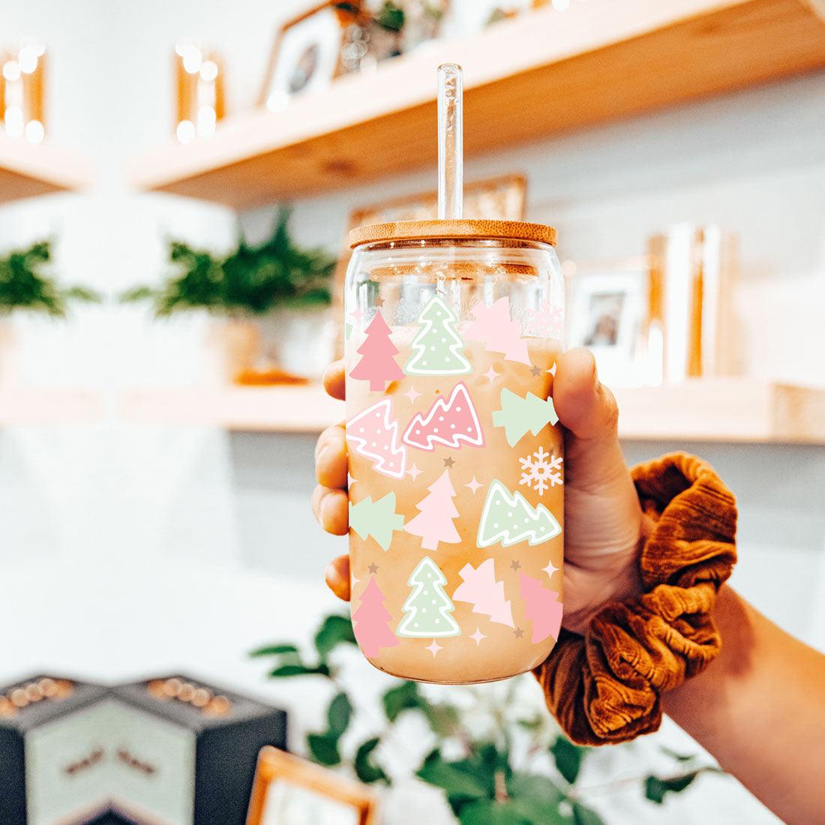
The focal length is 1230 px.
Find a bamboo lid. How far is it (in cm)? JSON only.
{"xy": [452, 232], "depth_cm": 38.7}
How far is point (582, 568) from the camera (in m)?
0.51
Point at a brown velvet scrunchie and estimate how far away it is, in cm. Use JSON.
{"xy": [656, 619], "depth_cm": 46.1}
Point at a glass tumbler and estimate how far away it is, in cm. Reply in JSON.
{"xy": [453, 448], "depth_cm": 39.6}
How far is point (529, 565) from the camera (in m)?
0.41
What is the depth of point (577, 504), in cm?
48.8
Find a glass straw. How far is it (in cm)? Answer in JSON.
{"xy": [450, 142], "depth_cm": 40.7}
